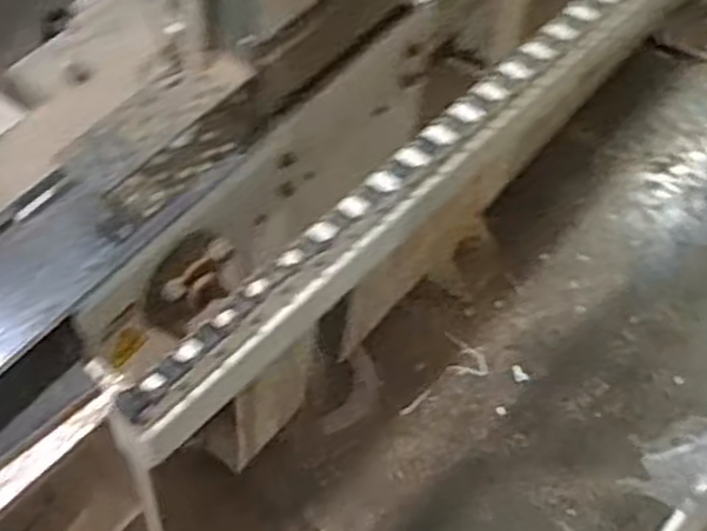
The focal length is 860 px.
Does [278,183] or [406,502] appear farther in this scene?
[406,502]

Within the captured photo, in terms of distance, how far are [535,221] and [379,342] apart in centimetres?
51.6

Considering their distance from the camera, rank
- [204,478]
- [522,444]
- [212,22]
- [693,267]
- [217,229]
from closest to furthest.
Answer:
[212,22] < [217,229] < [204,478] < [522,444] < [693,267]

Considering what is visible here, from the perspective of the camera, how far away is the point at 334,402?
1737 millimetres

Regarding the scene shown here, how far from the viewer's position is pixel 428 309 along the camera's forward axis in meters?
1.870

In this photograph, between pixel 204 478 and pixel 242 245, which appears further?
pixel 204 478

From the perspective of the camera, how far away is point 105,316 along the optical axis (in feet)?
2.994

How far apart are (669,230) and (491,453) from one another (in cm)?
77.8

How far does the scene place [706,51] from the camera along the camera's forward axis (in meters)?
2.543

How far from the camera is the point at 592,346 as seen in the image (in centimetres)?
192.5

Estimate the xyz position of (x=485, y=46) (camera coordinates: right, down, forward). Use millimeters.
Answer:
(214, -364, 1552)

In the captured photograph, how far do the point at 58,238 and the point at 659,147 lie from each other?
1828mm

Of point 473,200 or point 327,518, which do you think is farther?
point 473,200

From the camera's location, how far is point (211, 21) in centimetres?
91.3

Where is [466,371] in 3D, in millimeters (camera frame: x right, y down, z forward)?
(234, 227, 1860)

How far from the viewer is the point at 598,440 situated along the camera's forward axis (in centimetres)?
179.5

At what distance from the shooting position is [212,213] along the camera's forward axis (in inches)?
39.55

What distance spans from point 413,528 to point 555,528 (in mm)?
264

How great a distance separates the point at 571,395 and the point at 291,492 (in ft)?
2.089

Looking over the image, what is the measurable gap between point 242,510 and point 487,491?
0.481 metres

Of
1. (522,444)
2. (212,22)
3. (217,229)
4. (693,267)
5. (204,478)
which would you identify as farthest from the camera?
(693,267)

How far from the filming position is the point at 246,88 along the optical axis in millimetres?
993

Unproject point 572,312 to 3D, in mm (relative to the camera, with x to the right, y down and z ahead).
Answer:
(468, 107, 1958)
